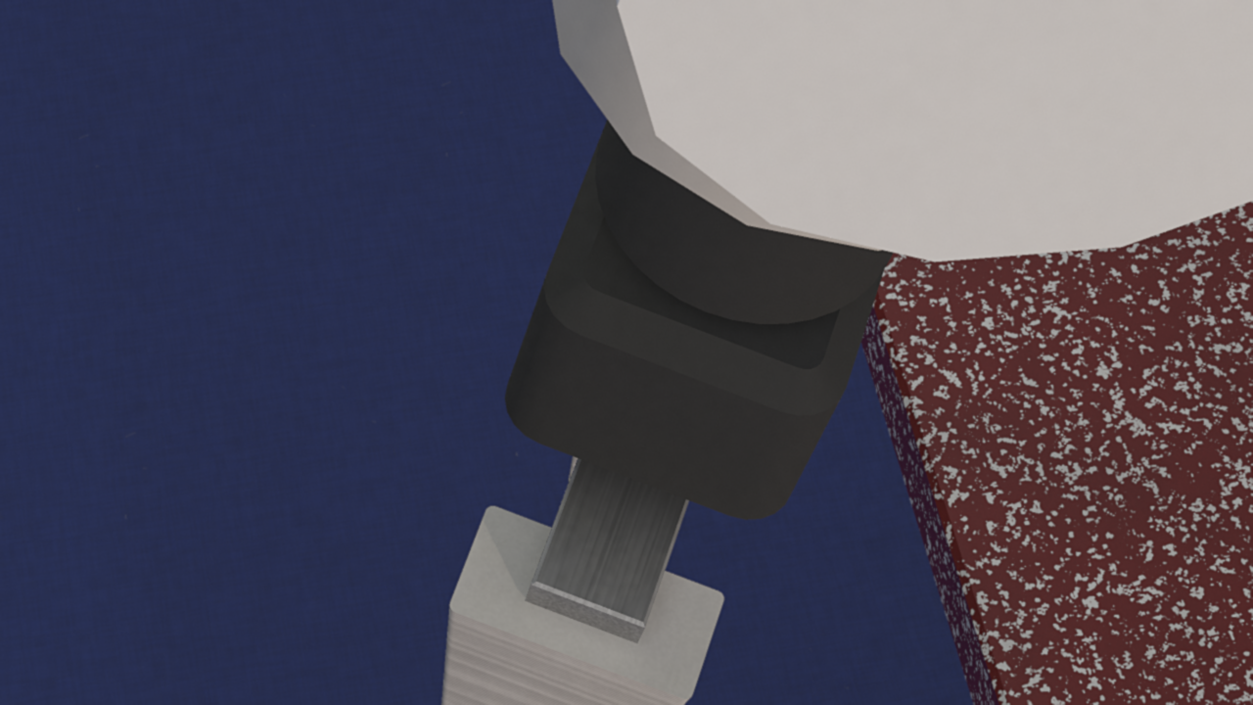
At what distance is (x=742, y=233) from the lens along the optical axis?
441 millimetres

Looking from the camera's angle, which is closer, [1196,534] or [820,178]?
[820,178]

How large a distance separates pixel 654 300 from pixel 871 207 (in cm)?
9.1

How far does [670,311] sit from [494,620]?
2.11 inches

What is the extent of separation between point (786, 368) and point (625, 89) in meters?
0.063

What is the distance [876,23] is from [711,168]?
27 millimetres

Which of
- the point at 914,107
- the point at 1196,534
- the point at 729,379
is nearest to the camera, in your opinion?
the point at 914,107

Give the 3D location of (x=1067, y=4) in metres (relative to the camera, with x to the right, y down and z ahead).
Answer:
(0.045, -0.035, 0.349)

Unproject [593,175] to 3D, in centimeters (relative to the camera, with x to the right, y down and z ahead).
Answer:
(-0.5, -2.4, 47.2)

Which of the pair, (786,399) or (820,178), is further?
(786,399)

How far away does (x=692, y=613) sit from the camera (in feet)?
1.601

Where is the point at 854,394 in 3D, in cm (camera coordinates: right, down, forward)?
(12.4, 2.3, 187.2)

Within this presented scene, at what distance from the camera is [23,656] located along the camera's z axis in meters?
1.763

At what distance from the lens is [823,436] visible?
1855 millimetres

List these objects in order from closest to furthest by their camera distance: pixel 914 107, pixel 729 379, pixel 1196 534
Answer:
pixel 914 107 → pixel 729 379 → pixel 1196 534

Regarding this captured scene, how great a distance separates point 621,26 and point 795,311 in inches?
2.57

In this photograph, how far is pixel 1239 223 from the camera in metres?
1.008

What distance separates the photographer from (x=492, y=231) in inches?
76.04

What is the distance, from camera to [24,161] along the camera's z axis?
1953 mm

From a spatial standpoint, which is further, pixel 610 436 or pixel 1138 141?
pixel 610 436

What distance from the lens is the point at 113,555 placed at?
1.800 metres

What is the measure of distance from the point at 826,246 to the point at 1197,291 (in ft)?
1.862

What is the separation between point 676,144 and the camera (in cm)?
35.9
